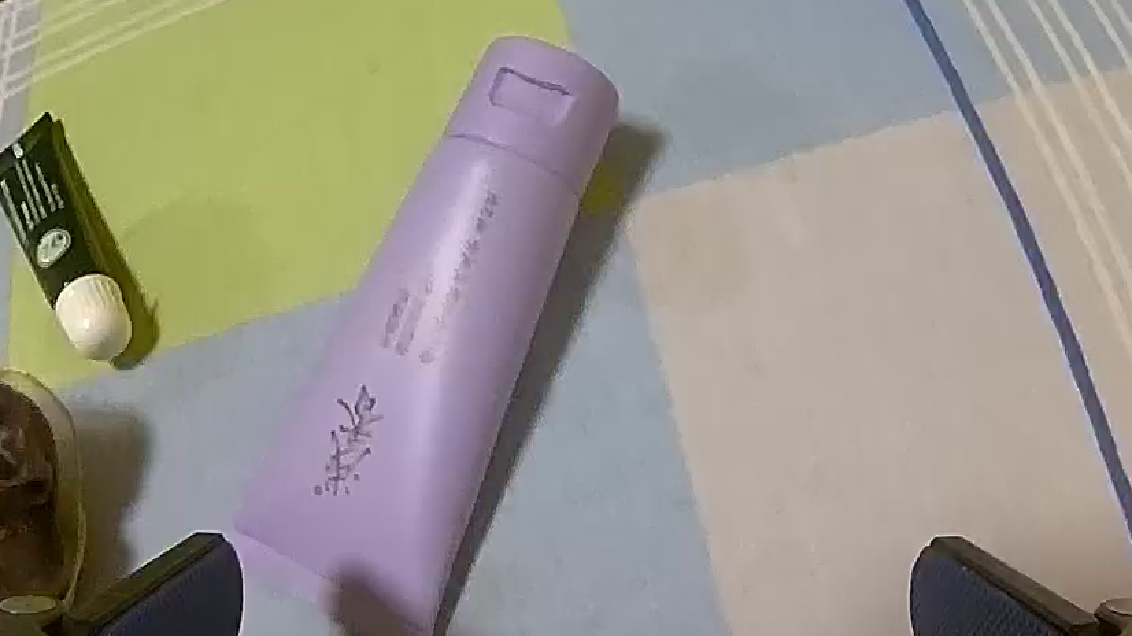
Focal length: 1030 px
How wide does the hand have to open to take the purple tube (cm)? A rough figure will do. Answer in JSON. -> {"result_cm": 3}
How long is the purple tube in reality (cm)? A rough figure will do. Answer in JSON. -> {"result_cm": 11}
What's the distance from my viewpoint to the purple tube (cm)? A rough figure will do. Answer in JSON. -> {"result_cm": 17}
